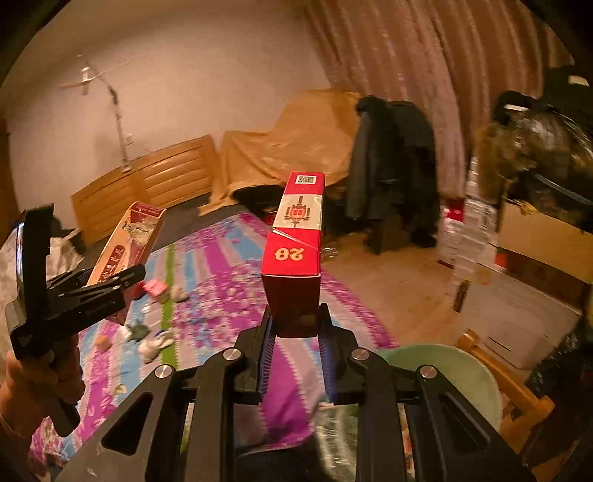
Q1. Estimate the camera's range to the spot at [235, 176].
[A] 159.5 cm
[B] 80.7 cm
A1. A

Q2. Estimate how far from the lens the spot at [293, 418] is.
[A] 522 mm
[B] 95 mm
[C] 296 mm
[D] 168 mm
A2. C

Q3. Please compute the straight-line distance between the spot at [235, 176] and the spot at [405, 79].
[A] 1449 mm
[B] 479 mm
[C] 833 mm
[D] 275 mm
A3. A

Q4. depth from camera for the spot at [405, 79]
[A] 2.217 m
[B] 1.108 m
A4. B

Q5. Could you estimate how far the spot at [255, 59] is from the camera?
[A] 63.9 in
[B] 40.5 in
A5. A

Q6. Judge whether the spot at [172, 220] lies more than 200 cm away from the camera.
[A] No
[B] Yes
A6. A

